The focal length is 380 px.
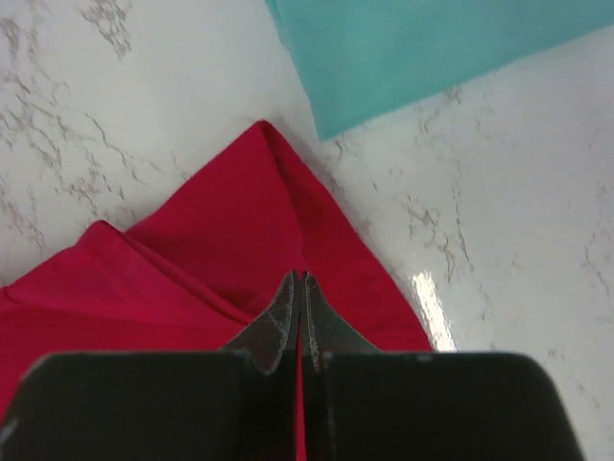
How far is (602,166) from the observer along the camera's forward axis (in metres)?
0.204

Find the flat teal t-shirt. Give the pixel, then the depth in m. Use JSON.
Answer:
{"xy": [432, 49], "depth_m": 0.201}

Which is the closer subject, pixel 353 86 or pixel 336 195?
pixel 353 86

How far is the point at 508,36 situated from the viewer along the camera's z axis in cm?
19.6

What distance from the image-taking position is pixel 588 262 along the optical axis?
207mm

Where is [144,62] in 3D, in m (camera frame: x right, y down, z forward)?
(-0.110, -0.115, 0.254)

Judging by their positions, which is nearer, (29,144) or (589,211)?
(589,211)

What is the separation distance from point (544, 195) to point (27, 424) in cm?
24.2

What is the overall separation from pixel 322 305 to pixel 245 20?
21.0 centimetres

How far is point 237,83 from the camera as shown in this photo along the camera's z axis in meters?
0.242

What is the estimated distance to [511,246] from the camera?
0.702 feet

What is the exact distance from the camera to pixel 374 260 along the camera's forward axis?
220mm

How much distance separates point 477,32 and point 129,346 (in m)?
0.281

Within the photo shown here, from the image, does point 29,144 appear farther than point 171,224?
Yes

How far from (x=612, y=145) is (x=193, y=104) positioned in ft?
0.819

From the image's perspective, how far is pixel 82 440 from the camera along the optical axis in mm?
30

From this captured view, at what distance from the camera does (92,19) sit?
0.856ft

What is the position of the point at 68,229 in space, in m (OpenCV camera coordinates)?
(-0.171, -0.002, 0.268)
